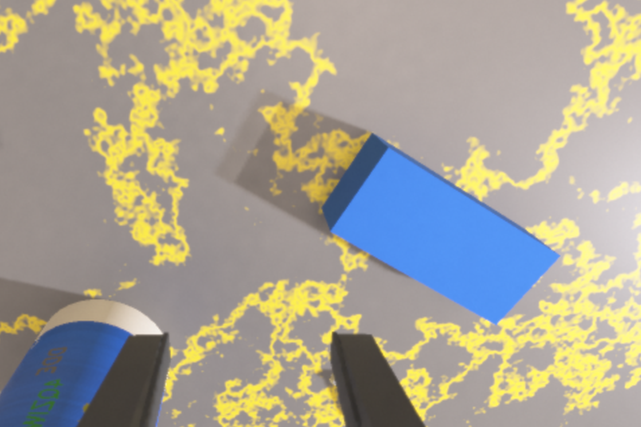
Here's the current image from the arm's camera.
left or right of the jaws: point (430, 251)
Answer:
Confirmed: right.
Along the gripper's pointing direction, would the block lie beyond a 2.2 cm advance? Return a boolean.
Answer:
True
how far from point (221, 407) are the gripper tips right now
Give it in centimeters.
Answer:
Around 10.5 cm to point (221, 407).
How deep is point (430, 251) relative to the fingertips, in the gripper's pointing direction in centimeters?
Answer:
5.0 cm in the pointing direction.
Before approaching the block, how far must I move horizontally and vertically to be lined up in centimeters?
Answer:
About 5.4 cm to the right and 0.7 cm up.
